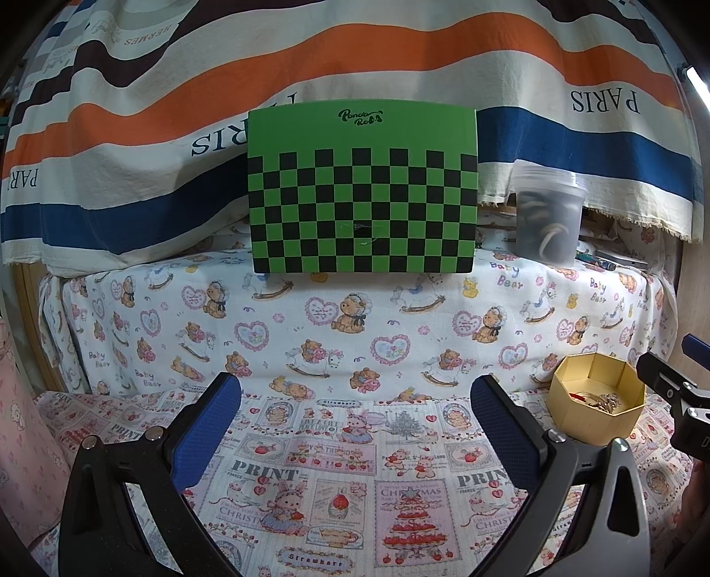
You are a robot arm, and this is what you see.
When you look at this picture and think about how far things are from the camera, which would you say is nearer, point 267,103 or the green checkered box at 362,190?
The green checkered box at 362,190.
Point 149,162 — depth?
7.4 inches.
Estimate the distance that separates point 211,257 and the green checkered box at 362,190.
7.3 inches.
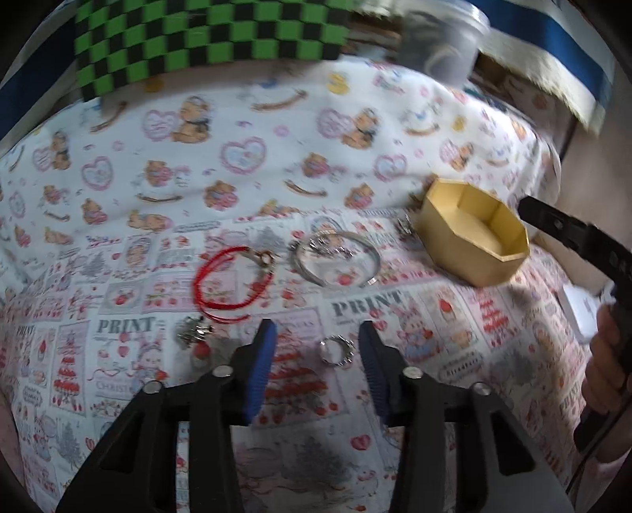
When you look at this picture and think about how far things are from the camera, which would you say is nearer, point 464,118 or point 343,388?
Point 343,388.
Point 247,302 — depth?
6.1 inches.
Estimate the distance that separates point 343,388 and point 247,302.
3.2 inches.
